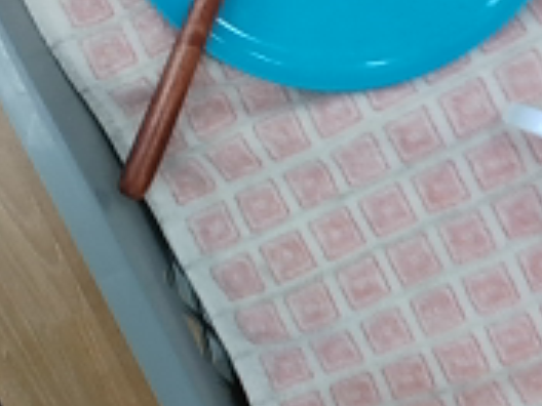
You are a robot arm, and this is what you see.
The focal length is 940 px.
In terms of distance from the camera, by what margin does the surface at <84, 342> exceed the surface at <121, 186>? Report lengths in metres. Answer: approx. 0.122 m
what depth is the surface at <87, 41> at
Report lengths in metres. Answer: approx. 0.364 m
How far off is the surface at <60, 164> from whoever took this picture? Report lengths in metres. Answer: approx. 0.343 m
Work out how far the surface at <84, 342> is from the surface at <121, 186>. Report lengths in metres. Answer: approx. 0.150 m
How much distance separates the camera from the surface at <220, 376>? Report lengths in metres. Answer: approx. 0.393 m
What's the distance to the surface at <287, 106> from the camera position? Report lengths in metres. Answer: approx. 0.362 m
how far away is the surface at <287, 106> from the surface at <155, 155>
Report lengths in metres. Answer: approx. 0.054 m
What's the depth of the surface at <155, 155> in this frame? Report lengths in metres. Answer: approx. 0.356 m
